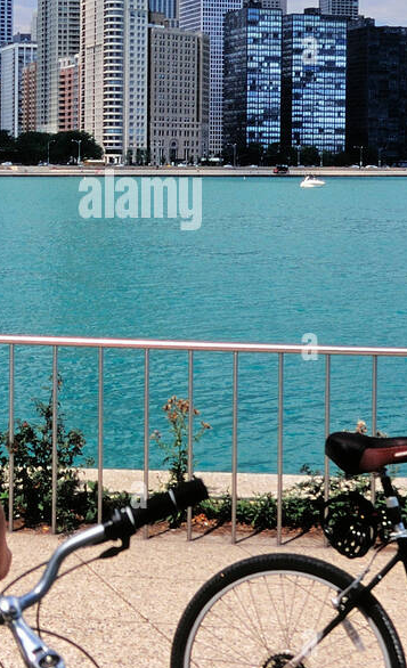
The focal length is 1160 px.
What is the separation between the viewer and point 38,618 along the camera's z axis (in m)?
5.32

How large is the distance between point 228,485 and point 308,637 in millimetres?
4949

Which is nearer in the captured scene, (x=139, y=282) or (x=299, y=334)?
(x=299, y=334)

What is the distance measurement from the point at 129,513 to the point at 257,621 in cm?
158

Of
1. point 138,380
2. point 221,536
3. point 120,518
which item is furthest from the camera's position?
point 138,380

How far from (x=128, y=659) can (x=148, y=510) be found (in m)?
2.82

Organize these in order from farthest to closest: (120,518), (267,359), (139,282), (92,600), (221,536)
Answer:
(139,282)
(267,359)
(221,536)
(92,600)
(120,518)

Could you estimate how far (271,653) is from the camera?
12.9ft

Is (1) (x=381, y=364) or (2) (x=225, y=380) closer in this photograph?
(2) (x=225, y=380)

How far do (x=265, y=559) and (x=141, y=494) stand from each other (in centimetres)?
429

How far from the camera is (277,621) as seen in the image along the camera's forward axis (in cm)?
385

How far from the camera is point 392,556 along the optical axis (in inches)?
151

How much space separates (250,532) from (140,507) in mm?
5218

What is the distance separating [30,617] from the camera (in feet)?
18.3

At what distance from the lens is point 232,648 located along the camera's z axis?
3.86m

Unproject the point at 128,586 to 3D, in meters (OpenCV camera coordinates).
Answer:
(-0.39, 1.29, 6.03)

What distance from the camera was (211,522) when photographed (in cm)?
778

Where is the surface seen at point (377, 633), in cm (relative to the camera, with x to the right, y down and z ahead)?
(55, 95, 379)

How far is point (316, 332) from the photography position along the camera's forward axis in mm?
40370

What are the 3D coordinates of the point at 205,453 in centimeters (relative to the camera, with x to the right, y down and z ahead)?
(3, 236, 2329)

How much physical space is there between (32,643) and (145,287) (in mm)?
52442

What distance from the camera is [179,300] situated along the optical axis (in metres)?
49.5

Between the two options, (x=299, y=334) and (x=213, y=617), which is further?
(x=299, y=334)
